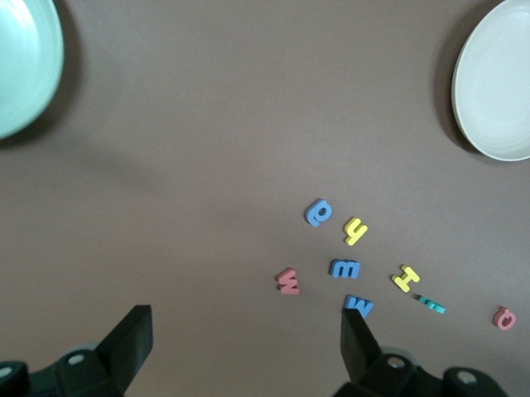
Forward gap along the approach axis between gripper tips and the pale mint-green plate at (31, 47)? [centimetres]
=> around 16 centimetres
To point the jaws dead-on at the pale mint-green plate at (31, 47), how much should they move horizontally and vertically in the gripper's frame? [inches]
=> 9 inches left, 8 inches up
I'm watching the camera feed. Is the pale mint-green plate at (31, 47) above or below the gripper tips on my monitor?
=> above
